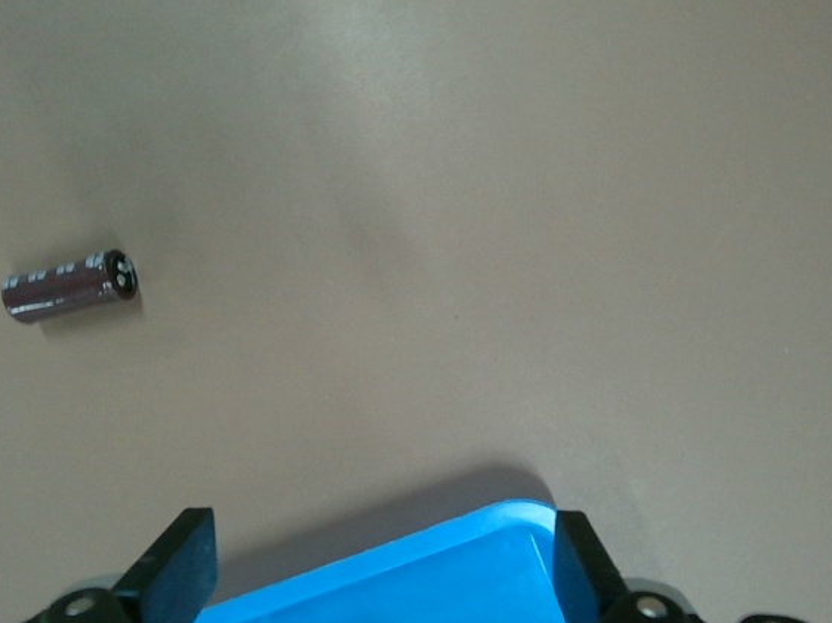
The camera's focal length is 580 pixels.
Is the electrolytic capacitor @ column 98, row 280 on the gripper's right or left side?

Left, no doubt.

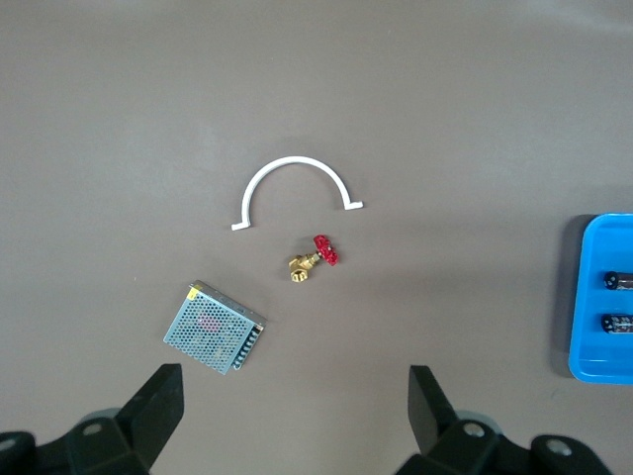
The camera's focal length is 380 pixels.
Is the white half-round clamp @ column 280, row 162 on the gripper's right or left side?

Left, no doubt.

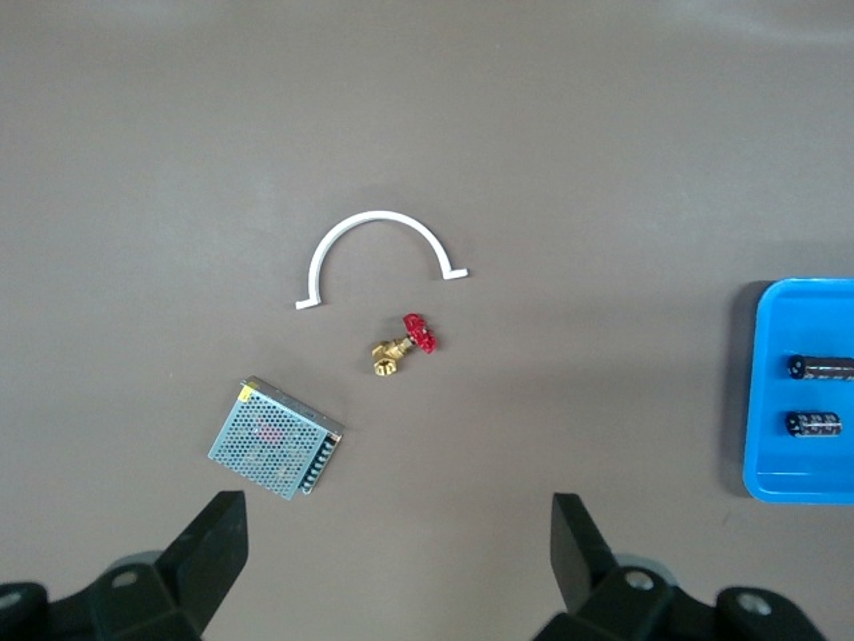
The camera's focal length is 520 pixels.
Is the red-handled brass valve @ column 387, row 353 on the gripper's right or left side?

Left, no doubt.

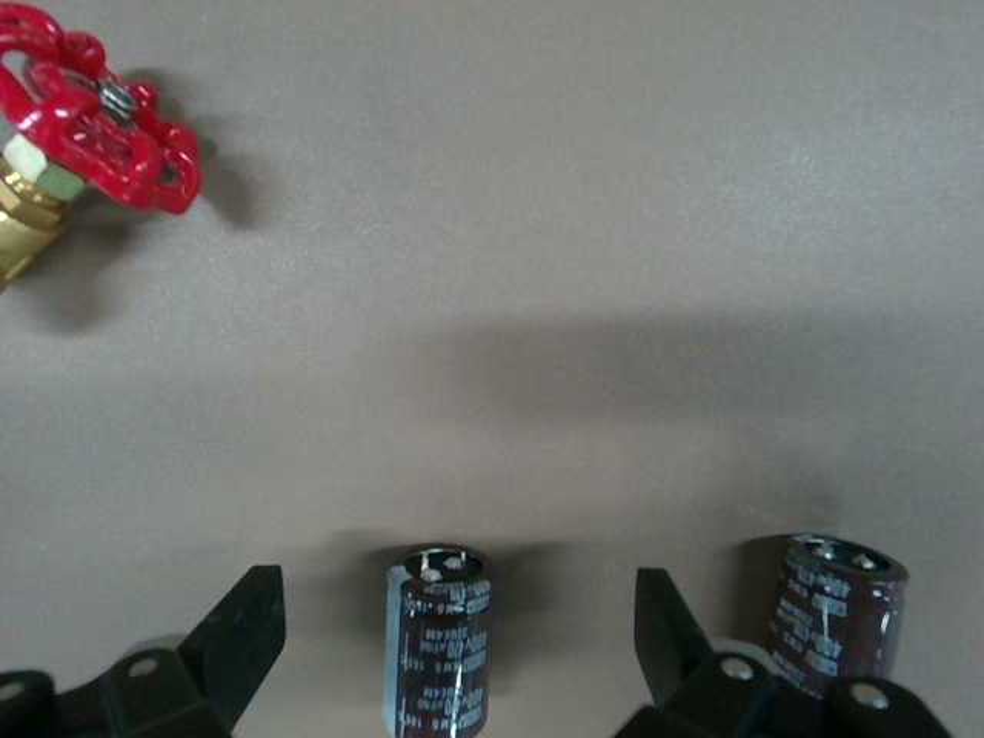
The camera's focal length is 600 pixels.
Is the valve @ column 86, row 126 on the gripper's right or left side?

Left, no doubt.

